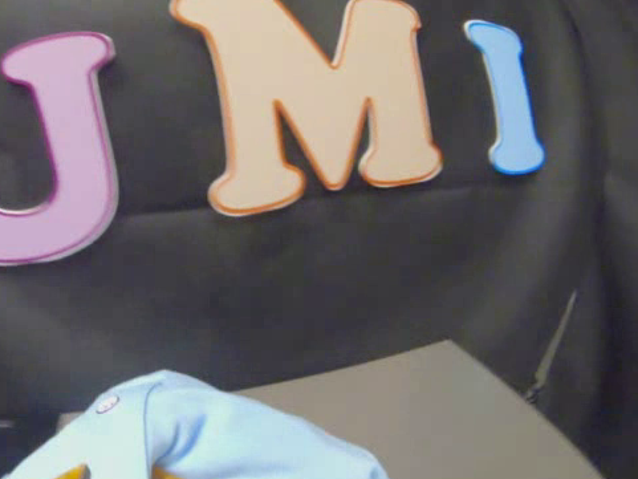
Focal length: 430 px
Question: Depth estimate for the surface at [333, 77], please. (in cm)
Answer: 46.3 cm

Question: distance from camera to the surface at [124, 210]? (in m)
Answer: 0.421 m

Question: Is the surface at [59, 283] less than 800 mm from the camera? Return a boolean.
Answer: True

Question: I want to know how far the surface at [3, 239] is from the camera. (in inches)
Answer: 14.8 in

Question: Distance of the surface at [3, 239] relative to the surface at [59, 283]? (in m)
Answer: 0.087 m

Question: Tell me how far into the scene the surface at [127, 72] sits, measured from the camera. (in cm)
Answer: 37.2 cm

